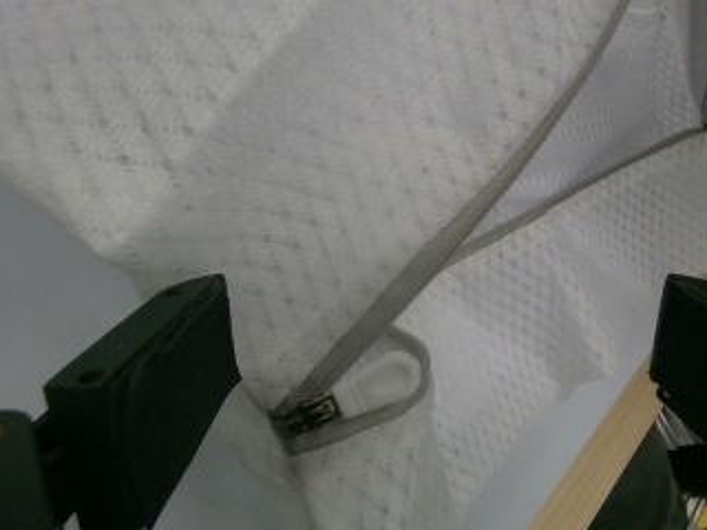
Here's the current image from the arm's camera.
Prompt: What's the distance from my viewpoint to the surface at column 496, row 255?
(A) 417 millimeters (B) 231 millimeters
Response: B

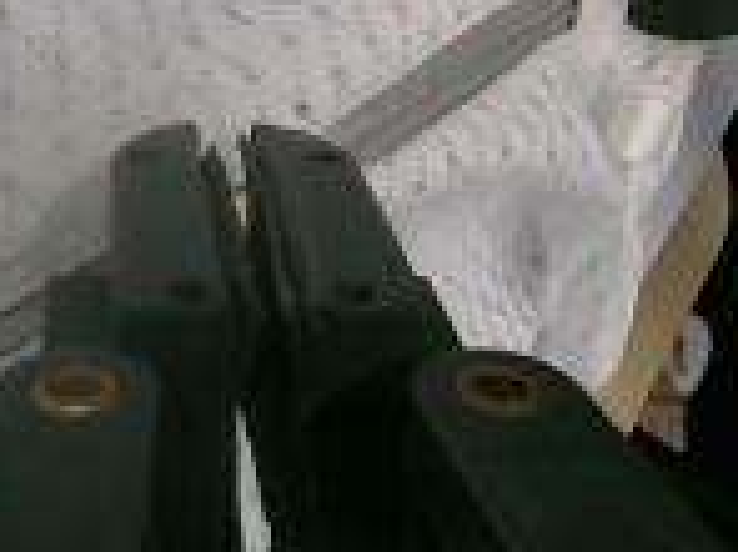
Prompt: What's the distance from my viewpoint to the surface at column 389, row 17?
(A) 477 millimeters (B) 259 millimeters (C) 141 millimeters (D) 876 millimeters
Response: C

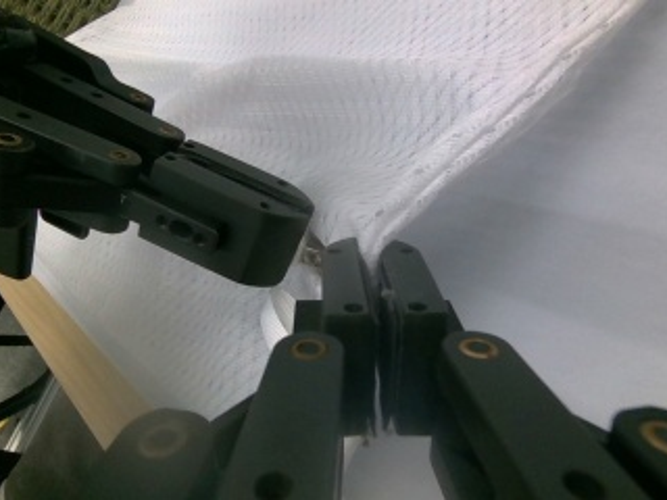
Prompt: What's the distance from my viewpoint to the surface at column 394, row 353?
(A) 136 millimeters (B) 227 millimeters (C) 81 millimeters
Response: C

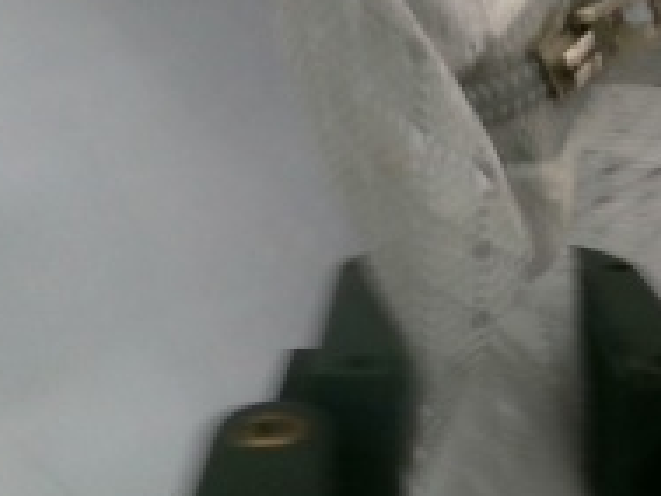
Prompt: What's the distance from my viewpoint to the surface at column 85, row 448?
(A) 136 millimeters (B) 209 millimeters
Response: A

